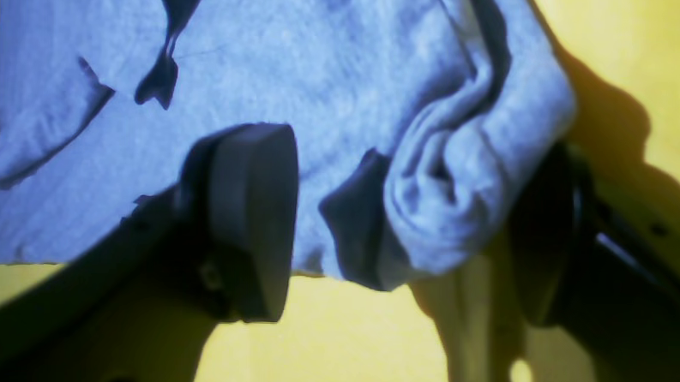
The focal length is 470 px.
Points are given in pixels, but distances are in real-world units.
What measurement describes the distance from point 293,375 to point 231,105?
0.341ft

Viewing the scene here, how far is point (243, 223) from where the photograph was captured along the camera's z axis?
8.4cm

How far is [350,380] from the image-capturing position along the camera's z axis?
159mm

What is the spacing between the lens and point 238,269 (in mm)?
88

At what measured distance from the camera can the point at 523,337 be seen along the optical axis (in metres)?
0.113

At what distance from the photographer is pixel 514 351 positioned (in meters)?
0.115

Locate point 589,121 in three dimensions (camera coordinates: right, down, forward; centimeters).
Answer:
(5.4, -1.5, 9.6)

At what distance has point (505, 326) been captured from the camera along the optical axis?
0.363ft

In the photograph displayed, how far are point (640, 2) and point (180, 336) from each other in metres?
0.117

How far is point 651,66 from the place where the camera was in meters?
0.097

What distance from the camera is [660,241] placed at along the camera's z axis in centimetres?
6.6

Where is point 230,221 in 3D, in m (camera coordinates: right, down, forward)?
(-0.018, 0.005, 0.084)

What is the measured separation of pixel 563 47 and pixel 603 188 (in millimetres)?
48

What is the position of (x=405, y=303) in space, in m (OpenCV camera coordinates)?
(0.020, 0.034, 0.143)

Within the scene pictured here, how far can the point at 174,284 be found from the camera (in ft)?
0.264
